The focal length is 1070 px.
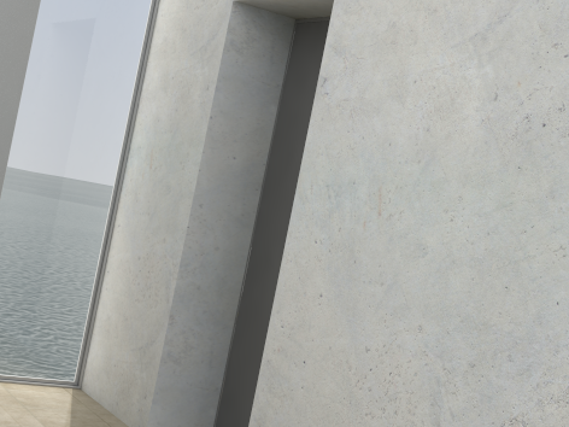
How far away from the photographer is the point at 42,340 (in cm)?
571

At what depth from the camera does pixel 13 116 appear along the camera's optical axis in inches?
211

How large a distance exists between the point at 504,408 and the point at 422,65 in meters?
1.22

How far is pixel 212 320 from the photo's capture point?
5.15 meters

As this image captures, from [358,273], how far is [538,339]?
0.91 m

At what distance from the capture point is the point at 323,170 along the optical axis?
4099 millimetres

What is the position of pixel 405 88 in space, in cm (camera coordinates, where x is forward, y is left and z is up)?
(373, -42, 44)

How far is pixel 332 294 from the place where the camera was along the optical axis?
392 centimetres

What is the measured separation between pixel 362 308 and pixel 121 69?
256 centimetres

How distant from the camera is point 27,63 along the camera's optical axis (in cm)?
537

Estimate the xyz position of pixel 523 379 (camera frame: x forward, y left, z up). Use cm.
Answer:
(304, -67, -47)

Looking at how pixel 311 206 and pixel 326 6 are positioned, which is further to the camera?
pixel 326 6

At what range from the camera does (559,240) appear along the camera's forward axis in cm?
301

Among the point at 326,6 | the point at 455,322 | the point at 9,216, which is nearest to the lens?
the point at 455,322

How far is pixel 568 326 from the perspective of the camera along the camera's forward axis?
9.62 feet

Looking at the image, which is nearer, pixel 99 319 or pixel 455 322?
pixel 455 322

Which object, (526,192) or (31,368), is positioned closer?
(526,192)

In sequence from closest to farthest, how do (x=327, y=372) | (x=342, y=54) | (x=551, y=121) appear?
(x=551, y=121) < (x=327, y=372) < (x=342, y=54)

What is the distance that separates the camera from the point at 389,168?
12.3ft

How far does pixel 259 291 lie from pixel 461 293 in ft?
6.09

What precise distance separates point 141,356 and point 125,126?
1.32 metres

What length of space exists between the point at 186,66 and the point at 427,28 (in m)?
1.93

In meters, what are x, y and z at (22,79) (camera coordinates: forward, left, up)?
(5.37, 1.33, 0.68)
